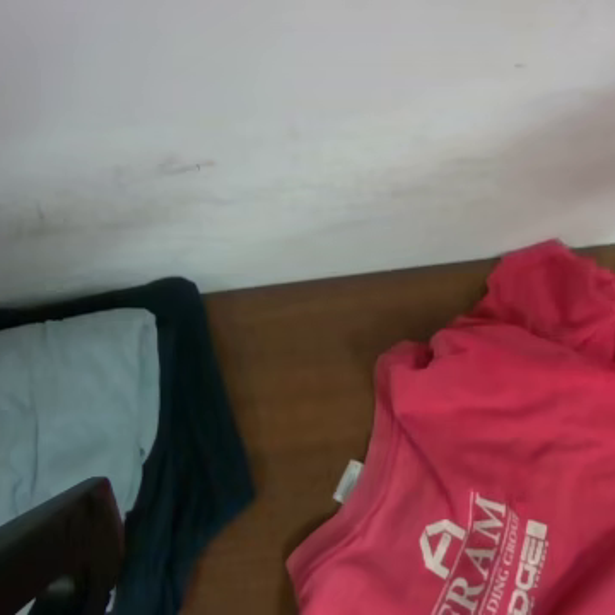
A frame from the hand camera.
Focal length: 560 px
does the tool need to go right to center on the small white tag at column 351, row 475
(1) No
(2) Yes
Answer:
1
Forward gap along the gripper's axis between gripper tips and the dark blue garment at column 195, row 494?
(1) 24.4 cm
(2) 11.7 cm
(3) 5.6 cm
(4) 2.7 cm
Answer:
1
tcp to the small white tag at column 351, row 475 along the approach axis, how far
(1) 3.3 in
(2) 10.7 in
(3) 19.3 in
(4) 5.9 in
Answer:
2
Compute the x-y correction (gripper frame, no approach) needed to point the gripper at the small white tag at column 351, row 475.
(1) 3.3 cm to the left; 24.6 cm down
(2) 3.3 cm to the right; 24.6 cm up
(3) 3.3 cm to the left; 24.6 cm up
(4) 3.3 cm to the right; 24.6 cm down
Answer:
1
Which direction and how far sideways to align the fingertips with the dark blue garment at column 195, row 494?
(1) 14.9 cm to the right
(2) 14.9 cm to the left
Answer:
2
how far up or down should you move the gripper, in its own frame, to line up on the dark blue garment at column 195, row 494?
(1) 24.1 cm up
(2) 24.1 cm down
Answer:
2
